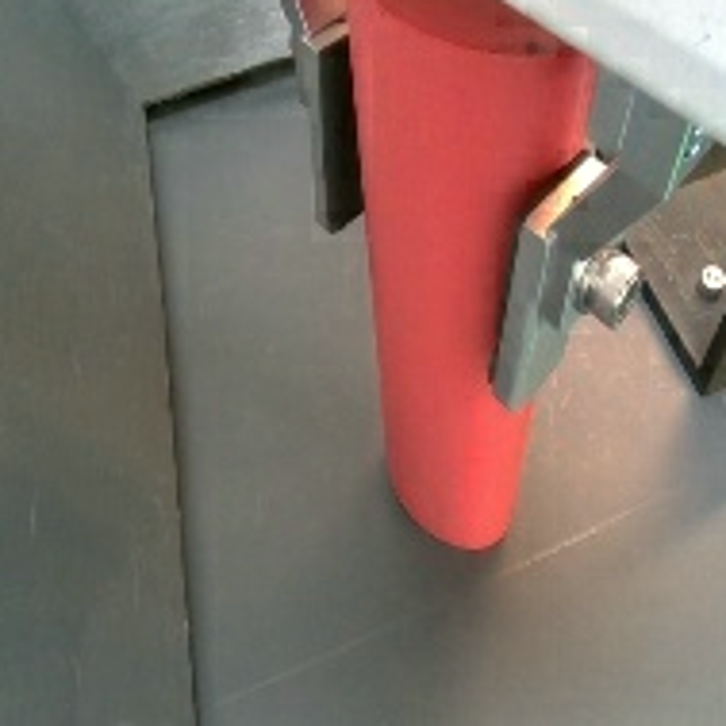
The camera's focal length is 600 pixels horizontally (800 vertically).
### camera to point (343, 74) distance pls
147 millimetres.

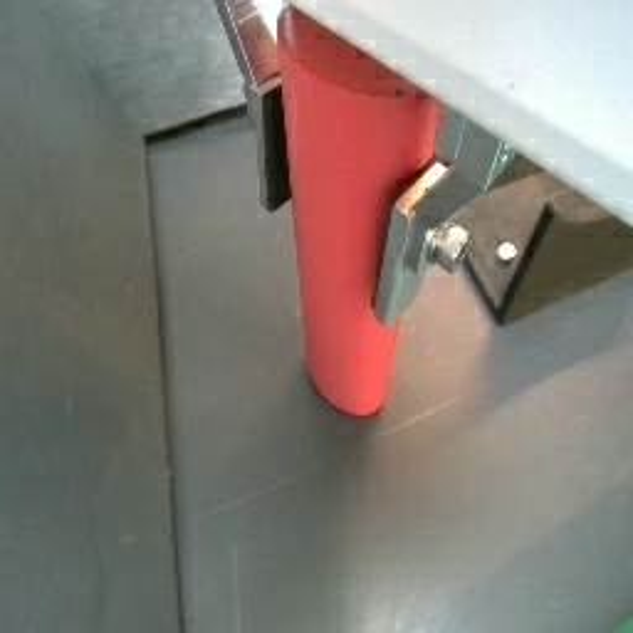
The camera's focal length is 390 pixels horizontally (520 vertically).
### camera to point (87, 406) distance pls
190 millimetres.

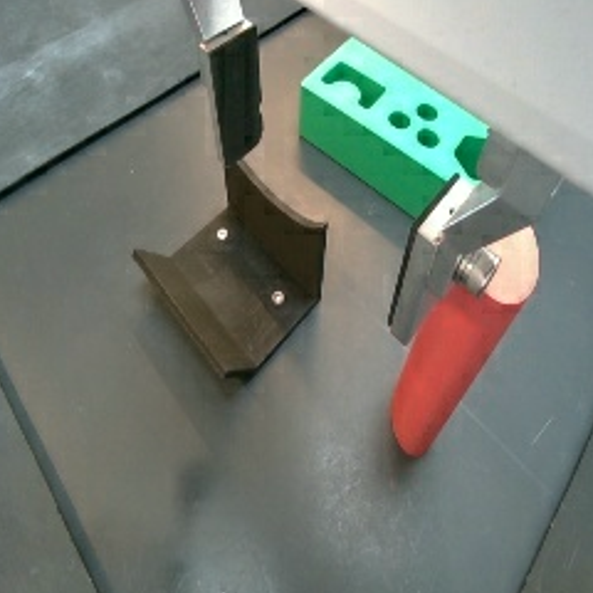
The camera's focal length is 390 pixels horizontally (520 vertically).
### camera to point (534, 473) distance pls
281 millimetres.

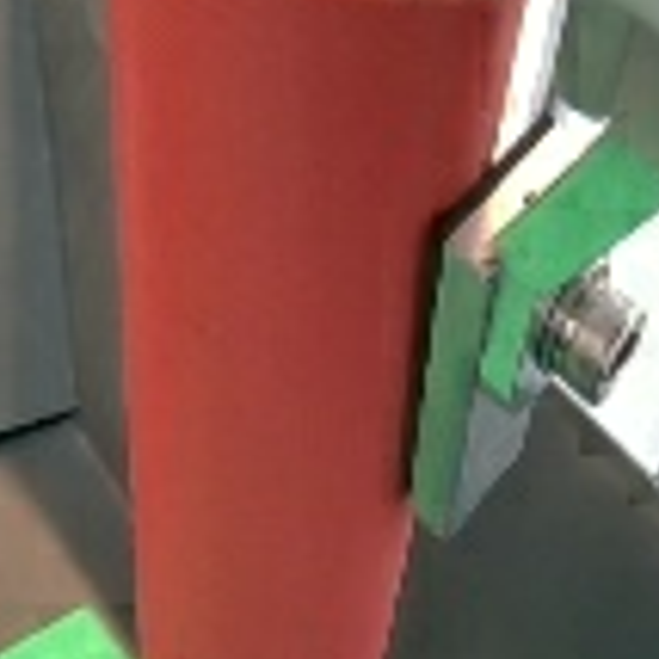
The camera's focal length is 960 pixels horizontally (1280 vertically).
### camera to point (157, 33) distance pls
110 millimetres.

